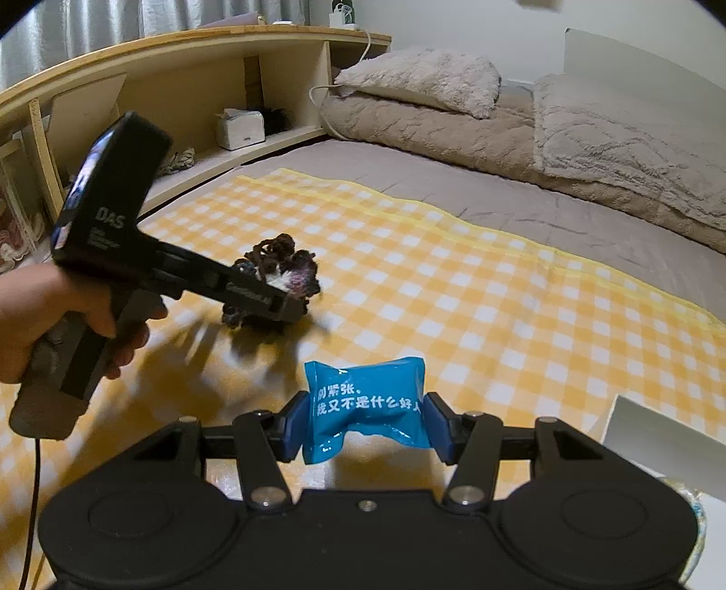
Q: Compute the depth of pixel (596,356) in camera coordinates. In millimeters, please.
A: 249 millimeters
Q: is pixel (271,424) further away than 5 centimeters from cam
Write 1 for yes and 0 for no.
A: 1
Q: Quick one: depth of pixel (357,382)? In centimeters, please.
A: 14 centimeters
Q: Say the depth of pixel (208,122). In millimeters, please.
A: 708 millimeters
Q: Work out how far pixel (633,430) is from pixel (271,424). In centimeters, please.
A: 21 centimeters
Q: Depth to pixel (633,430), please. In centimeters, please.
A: 16 centimeters
